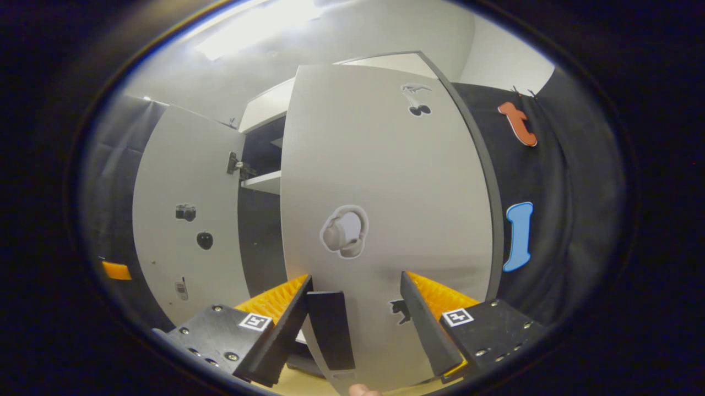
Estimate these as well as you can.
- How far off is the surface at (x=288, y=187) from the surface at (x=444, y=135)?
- 20.3 centimetres
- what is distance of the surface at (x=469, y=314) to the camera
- 6.1 centimetres
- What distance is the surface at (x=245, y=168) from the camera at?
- 38.8 centimetres
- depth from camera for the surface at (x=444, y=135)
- 19.5 centimetres
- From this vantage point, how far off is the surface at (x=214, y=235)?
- 29.2 centimetres
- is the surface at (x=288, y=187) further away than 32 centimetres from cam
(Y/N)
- N
